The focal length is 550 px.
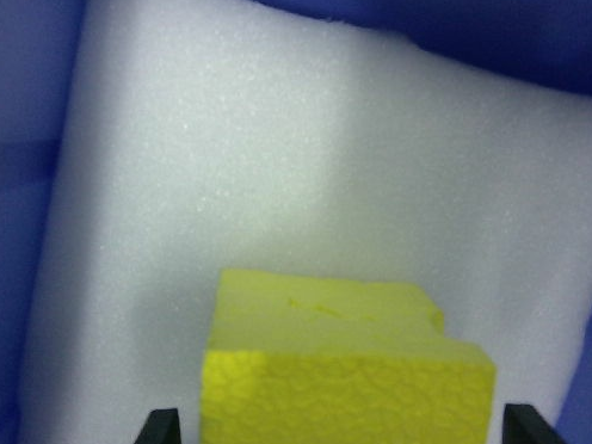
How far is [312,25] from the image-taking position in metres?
0.16

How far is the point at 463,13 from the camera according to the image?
144 millimetres

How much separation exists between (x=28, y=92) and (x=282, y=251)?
80 mm

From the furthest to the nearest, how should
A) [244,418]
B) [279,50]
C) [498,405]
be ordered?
[498,405]
[279,50]
[244,418]

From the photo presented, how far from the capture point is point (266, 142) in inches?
6.32

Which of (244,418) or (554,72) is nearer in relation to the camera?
(244,418)

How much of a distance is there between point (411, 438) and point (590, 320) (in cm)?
9.6

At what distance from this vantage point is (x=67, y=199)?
6.23 inches

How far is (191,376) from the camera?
6.72 inches

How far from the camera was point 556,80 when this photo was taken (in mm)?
161

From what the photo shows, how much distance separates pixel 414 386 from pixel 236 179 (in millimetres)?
80

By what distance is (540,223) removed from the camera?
0.17 meters

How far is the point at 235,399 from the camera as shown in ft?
0.35

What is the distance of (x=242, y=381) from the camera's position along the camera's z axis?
10.8 centimetres

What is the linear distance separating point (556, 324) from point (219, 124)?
0.403ft

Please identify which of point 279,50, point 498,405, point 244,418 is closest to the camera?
point 244,418

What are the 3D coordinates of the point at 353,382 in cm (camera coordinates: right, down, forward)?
(1.1, 3.2, 10.9)

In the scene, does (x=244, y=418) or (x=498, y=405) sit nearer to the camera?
(x=244, y=418)

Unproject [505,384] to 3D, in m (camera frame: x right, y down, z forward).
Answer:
(0.068, 0.053, 0.179)

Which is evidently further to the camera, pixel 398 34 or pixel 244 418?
pixel 398 34

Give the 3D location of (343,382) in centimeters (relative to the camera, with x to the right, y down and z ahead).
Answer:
(0.9, 3.2, 10.9)

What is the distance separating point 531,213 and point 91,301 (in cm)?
13.6

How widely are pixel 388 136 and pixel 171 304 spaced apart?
82mm
